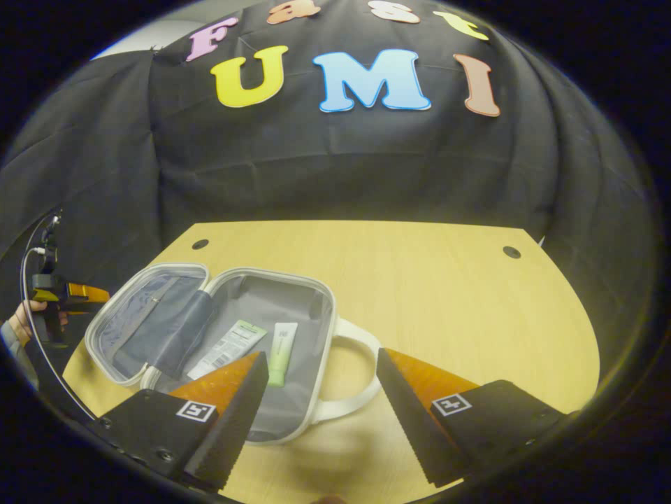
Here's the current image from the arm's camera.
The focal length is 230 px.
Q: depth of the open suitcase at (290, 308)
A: approximately 352 millimeters
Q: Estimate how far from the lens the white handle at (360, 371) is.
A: approximately 264 millimeters
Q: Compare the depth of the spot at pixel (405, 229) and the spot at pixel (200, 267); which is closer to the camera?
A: the spot at pixel (200, 267)
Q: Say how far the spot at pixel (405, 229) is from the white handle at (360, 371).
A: approximately 431 millimeters
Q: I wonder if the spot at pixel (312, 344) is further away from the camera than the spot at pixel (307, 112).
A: no
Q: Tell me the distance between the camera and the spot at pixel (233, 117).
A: approximately 629 millimeters
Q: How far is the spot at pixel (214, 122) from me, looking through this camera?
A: approximately 639 millimeters
